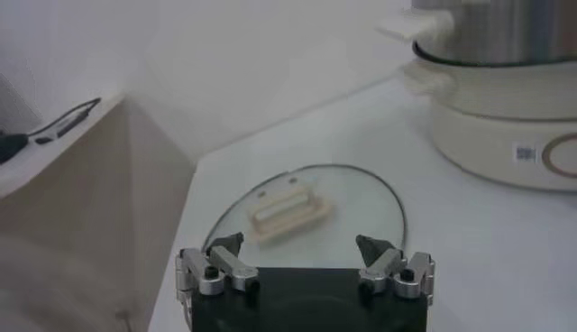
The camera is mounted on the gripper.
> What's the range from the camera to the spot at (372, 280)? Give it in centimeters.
14.7
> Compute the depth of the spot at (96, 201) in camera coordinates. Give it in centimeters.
75.4
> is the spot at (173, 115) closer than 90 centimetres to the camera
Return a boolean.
true
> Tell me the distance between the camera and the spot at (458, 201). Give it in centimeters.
34.5
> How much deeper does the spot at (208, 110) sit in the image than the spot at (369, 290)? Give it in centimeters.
52.1
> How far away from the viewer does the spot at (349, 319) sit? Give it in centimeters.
12.8
